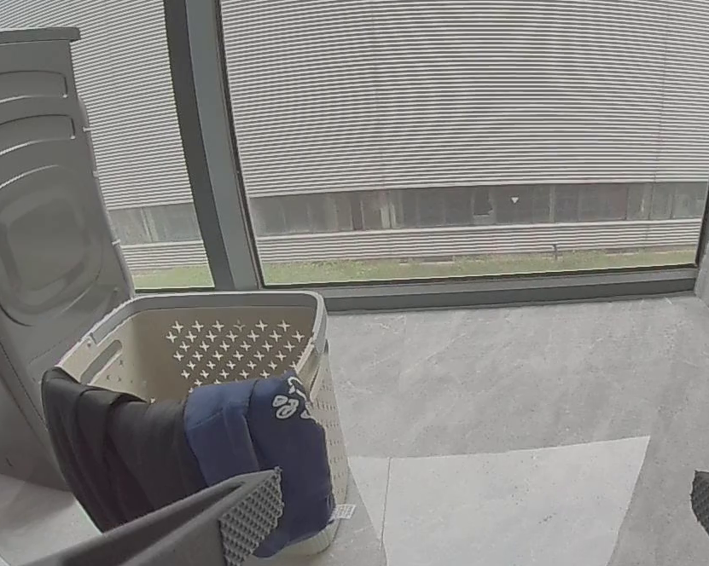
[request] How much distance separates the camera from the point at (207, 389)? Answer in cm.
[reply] Its depth is about 51.2cm.
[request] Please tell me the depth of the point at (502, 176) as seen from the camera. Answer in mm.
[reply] About 1173mm.
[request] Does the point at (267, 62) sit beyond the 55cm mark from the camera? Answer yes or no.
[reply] yes
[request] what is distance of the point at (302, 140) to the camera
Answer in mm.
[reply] 1224mm from the camera.
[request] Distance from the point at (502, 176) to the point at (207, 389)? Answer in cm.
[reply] That's roughly 97.3cm.
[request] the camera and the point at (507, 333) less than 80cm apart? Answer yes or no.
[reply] no
